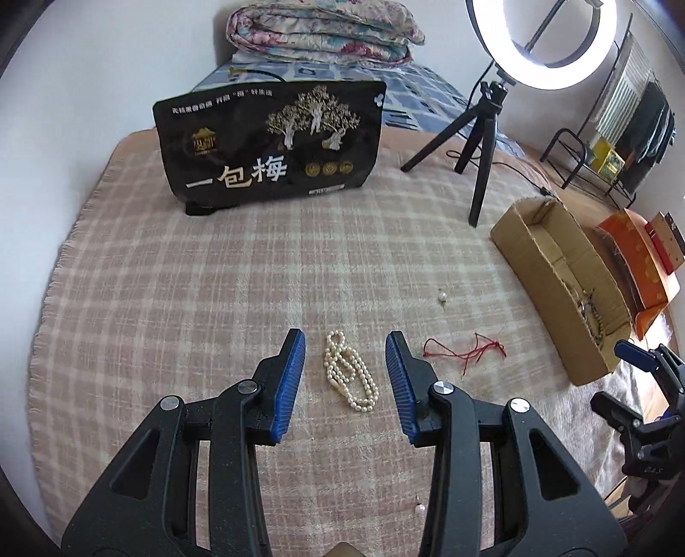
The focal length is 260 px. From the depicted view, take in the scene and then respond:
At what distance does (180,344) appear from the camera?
19.1cm

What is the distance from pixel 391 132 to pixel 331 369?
0.430 m

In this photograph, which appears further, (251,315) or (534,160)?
(534,160)

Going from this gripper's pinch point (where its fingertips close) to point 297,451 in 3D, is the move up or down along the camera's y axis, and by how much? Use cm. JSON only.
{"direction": "down", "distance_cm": 10.3}

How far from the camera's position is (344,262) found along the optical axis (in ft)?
0.872

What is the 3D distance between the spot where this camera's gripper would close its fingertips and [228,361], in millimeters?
119

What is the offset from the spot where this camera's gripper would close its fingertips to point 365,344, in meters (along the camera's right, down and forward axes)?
(0.019, 0.029, 0.092)

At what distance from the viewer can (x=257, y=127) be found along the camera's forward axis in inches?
8.70

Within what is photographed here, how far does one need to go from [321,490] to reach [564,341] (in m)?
0.308

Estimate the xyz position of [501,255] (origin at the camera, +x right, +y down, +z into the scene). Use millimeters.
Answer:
(214, -21, 312)

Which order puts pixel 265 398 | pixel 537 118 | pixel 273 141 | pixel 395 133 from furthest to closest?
pixel 537 118 > pixel 395 133 > pixel 273 141 > pixel 265 398

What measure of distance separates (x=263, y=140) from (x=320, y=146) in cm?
6.2

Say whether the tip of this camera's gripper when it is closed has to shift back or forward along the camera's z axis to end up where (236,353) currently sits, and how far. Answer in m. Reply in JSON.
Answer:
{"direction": "forward", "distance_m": 0.068}

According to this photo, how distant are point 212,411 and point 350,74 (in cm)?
95.7

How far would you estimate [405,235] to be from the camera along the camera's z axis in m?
0.299

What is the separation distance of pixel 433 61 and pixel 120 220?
168.4 centimetres

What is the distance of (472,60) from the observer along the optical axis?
3.569 ft

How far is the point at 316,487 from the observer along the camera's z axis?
0.150 meters

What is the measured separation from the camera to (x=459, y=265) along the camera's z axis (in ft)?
0.946

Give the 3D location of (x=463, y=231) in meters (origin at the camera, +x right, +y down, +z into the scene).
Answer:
(0.160, -0.052, 0.324)

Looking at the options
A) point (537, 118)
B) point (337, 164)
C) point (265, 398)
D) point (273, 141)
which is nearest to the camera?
point (265, 398)

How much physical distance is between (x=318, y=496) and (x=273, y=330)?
14.5 cm

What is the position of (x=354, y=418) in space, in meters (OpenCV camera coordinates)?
(0.009, 0.117, 0.186)

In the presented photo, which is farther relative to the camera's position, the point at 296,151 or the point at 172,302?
the point at 296,151

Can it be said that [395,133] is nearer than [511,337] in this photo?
No

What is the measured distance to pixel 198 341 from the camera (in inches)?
7.72

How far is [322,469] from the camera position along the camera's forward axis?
6.25 inches
